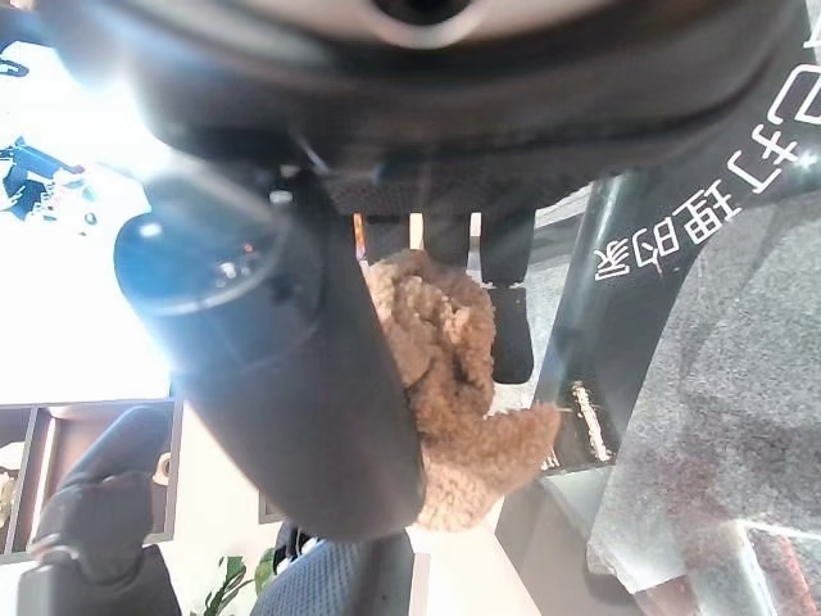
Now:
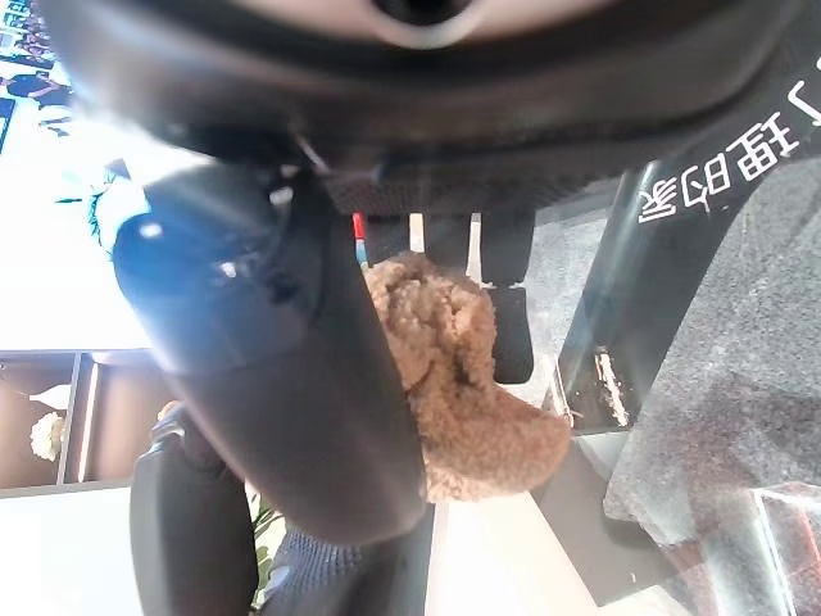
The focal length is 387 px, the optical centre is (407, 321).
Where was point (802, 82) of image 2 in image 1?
[739, 152]
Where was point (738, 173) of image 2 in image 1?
[686, 236]
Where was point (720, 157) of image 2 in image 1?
[667, 220]
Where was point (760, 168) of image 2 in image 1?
[706, 232]
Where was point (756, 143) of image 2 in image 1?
[700, 208]
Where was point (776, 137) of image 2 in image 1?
[719, 203]
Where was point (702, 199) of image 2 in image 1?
[653, 260]
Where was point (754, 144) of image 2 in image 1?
[699, 209]
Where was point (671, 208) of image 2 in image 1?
[625, 268]
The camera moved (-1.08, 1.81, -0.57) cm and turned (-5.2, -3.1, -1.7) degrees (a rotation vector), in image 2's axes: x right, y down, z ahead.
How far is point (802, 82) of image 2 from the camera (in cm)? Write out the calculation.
Match in image 1: (739, 152)
Lens distortion: too large to triangulate
Depth by eye ≈ 17.9 cm
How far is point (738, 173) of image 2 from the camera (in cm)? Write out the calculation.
Match in image 1: (686, 236)
Lens distortion: small
Without the rotation = (686, 236) rotated by (5.2, 3.1, 1.7) degrees = (730, 203)
Disparity in y = 203 - 173 = 30 px
Pixels from centre = 203 - 321 = -118 px
Depth = (focal length * move down - pixels from centre * move ahead) / disparity = (387 * 1.81 - (-118) * (-0.57)) / 30 = (700.47 - 67.26) / 30 = 633.21 / 30 = 21.1 cm
